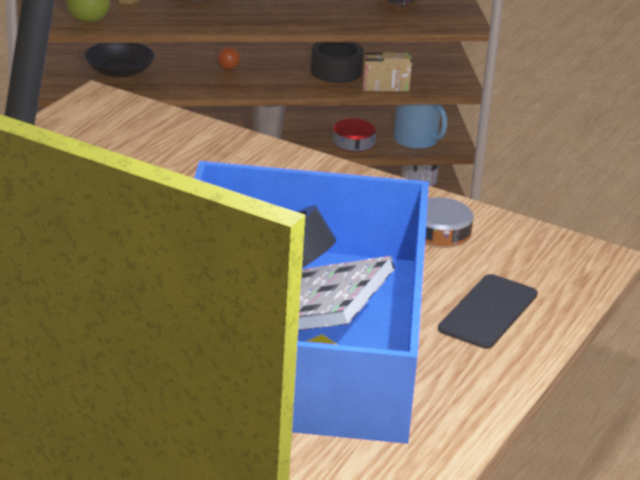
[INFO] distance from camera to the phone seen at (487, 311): 7.0ft
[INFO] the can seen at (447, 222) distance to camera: 7.5ft
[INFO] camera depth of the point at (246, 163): 8.1ft
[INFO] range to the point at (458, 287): 7.2ft
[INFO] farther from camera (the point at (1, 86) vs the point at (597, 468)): The point at (1, 86)
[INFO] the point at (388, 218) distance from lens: 7.3ft
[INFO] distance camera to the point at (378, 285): 6.5ft
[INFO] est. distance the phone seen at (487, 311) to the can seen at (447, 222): 0.6ft
